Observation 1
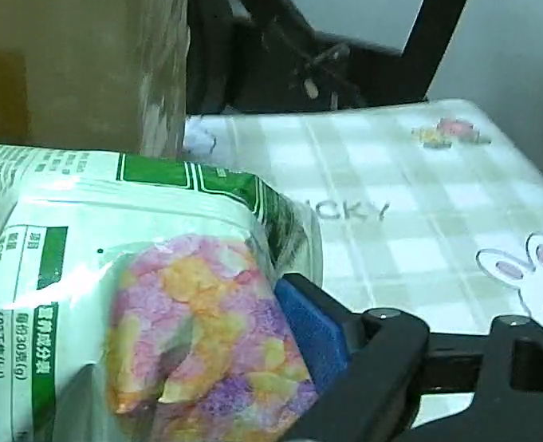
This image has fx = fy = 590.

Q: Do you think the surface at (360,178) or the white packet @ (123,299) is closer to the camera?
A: the white packet @ (123,299)
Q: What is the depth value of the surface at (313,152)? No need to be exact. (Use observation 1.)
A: about 0.48 m
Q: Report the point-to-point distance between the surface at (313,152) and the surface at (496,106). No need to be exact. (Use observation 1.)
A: about 0.80 m
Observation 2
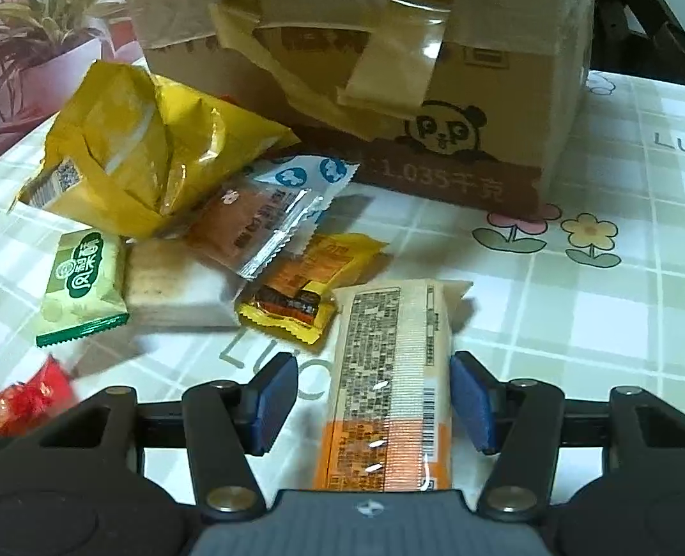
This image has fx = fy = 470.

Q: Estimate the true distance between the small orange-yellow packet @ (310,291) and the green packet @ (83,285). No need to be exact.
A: about 0.11 m
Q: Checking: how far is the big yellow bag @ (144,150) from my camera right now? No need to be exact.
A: about 0.19 m
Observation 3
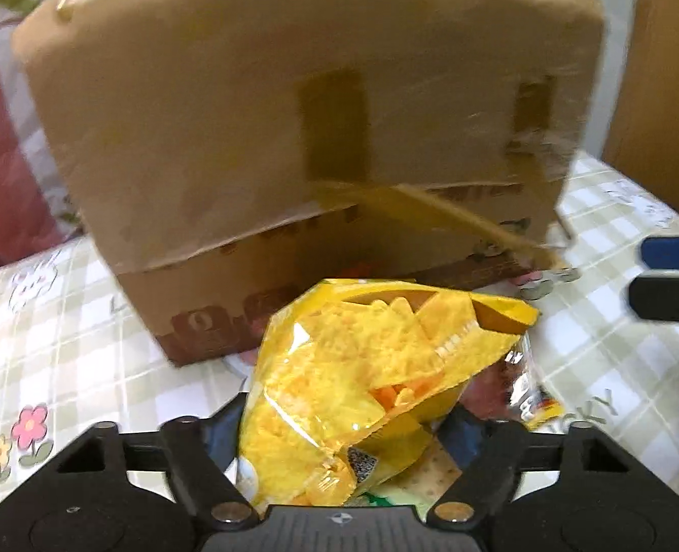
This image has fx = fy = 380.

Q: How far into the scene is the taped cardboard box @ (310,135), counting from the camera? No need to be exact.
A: about 0.15 m
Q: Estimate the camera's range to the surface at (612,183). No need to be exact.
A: about 0.40 m
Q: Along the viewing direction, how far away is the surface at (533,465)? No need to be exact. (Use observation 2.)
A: about 0.06 m
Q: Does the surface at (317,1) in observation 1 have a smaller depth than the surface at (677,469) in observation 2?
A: no
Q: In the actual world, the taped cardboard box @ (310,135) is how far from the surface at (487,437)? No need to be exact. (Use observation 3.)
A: about 0.13 m
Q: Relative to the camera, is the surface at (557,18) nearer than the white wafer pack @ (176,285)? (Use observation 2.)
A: yes
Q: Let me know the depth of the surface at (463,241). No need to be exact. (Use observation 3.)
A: about 0.23 m
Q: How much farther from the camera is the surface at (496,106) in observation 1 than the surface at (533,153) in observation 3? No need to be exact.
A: 0.94 m
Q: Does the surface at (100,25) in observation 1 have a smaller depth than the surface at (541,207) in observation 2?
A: yes
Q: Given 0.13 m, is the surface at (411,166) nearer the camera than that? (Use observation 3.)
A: no
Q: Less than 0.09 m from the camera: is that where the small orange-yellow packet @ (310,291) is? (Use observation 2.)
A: no
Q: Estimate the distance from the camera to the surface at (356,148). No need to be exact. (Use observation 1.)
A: about 0.49 m
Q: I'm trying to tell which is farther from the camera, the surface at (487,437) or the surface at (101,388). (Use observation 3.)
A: the surface at (101,388)
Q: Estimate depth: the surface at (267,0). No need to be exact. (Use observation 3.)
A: about 0.10 m
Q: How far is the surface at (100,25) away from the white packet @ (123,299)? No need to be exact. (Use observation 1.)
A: about 0.12 m
